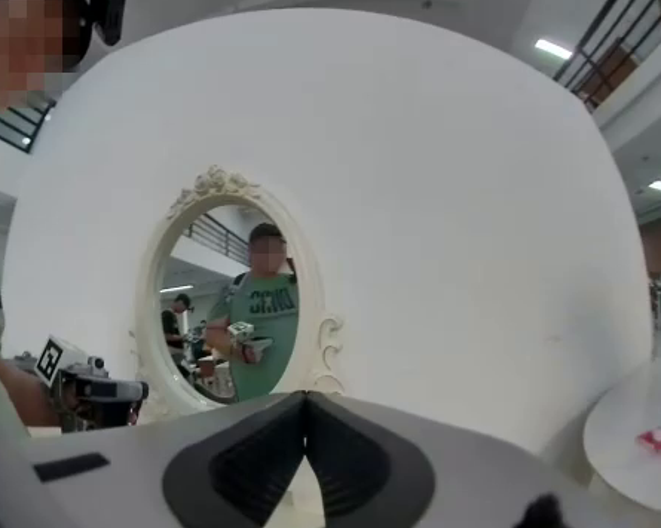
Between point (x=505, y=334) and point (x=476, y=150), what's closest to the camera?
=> point (x=505, y=334)
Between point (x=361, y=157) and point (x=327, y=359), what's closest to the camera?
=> point (x=327, y=359)
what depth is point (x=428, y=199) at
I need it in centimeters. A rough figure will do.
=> 56 centimeters
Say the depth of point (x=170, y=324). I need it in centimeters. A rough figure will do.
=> 54 centimeters
